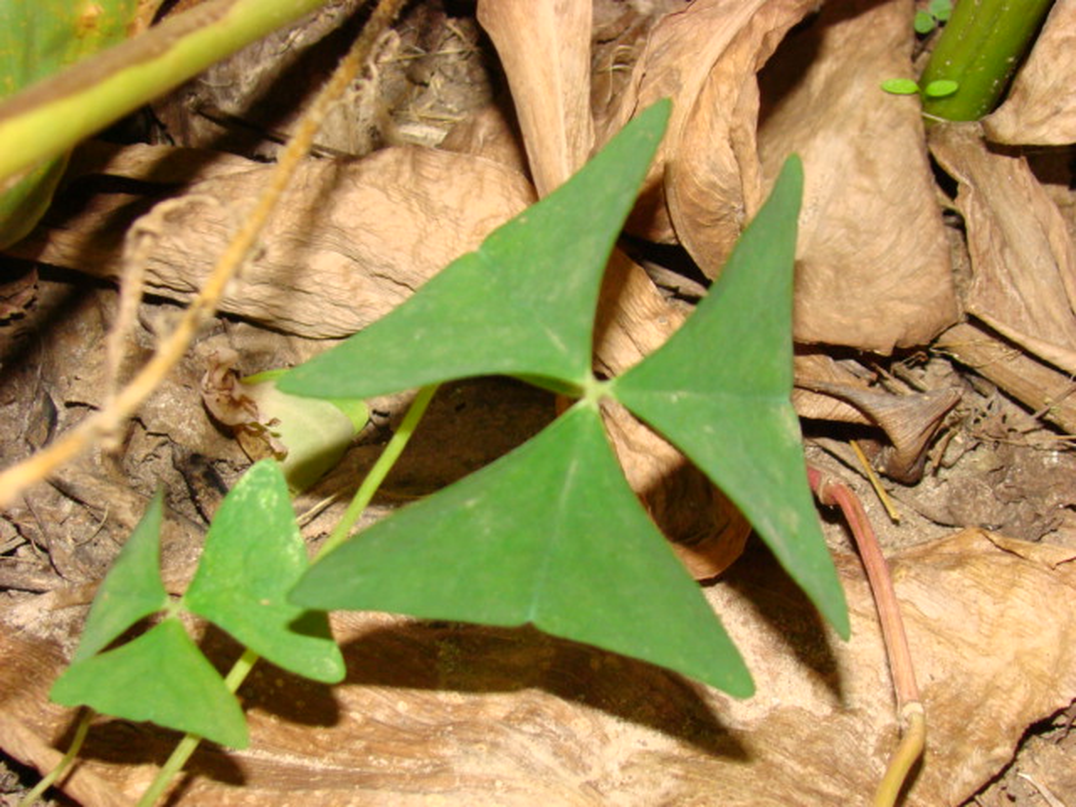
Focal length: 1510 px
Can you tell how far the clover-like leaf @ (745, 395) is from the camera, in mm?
Close to 133 mm.
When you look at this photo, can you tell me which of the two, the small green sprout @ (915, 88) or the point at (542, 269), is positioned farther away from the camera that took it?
I'd go with the small green sprout @ (915, 88).
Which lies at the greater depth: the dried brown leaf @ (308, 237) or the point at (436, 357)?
The dried brown leaf @ (308, 237) is the more distant one.
